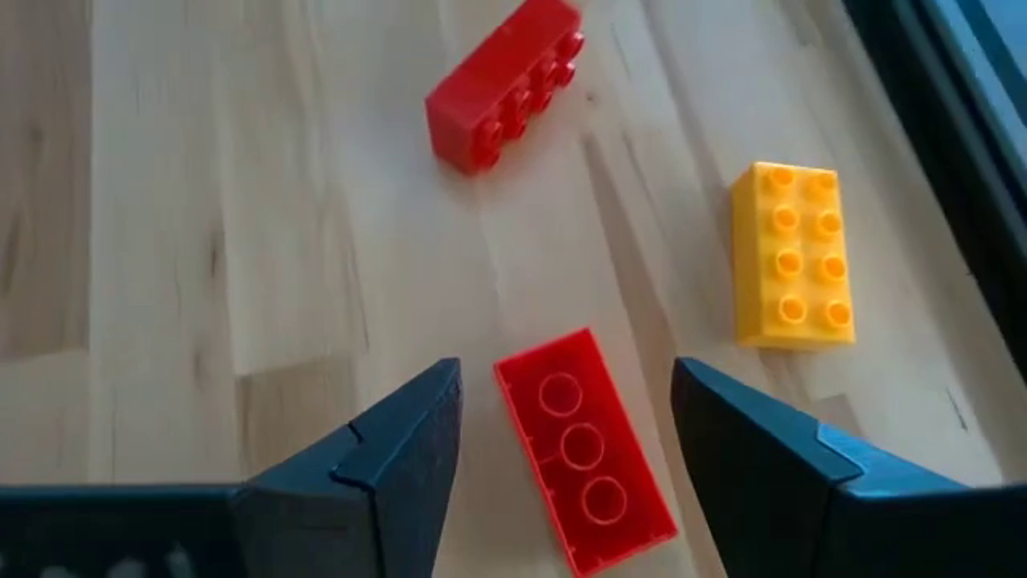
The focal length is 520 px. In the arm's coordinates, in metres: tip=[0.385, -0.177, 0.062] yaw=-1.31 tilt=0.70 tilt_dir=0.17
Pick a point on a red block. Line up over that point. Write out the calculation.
Red block: at (586, 453)
Going straight down, the gripper lands at: (545, 406)
Gap right in the image ≈ 0.012 m
Gap up in the image ≈ -0.013 m
Image right, in the arm's axes = (cos(yaw), sin(yaw)) = (cos(-1.31), sin(-1.31)) = (0.258, -0.966)
Image up, in the arm's axes = (-sin(yaw), cos(yaw)) = (0.966, 0.258)
Move = gap right · image right + gap up · image up = 0.012 · (0.258, -0.966) + (-0.013) · (0.966, 0.258) = (-0.009, -0.015) m
Target = tip + move = (0.385, -0.177) + (-0.009, -0.015) = (0.376, -0.192) m
Length of the move = √((-0.009)² + (-0.015)²) = 0.017 m
Lined up before moving (within 0.02 m)? 0.017 < 0.02, so yes
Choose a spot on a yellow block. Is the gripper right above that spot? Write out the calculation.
Yellow block: at (790, 254)
Going straight down, the gripper lands at: (545, 406)
Gap right in the image ≈ 0.084 m
Gap up in the image ≈ 0.051 m
Image right, in the arm's axes = (cos(yaw), sin(yaw)) = (cos(-1.31), sin(-1.31)) = (0.258, -0.966)
Image up, in the arm's axes = (-sin(yaw), cos(yaw)) = (0.966, 0.258)
Move = gap right · image right + gap up · image up = 0.084 · (0.258, -0.966) + 0.051 · (0.966, 0.258) = (0.071, -0.068) m
Target = tip + move = (0.385, -0.177) + (0.071, -0.068) = (0.456, -0.245) m
Length of the move = √(0.071² + (-0.068)²) = 0.098 m
Lined up (within 0.02 m)? 0.098 ≥ 0.02, so no
